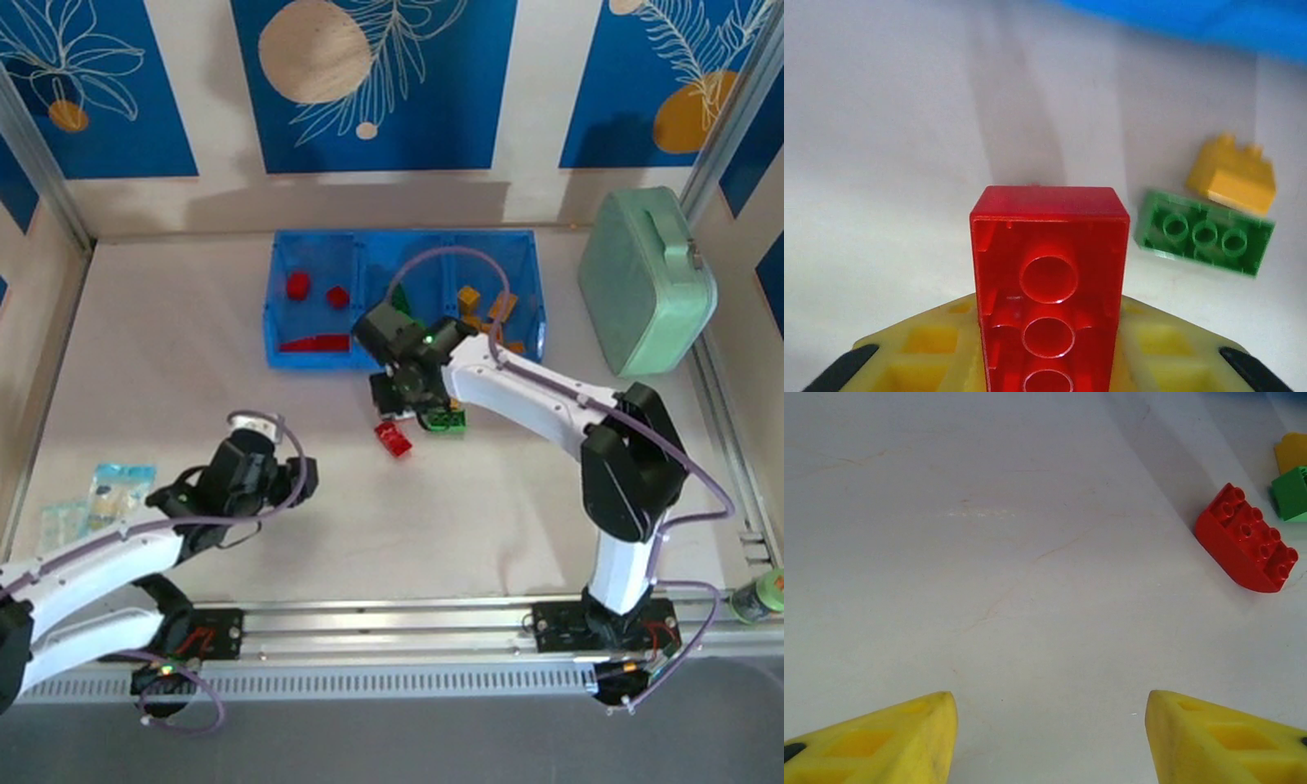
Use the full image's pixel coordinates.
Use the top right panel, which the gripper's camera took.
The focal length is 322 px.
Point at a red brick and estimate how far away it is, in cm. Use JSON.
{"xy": [1050, 270], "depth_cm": 6.7}
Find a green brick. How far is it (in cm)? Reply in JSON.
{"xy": [1205, 233], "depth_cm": 17.2}
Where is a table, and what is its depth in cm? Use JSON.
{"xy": [883, 163], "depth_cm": 19.8}
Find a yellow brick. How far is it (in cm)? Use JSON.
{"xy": [1233, 175], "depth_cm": 15.5}
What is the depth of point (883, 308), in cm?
21.2
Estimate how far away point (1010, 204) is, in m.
0.071
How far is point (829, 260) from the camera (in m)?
0.210
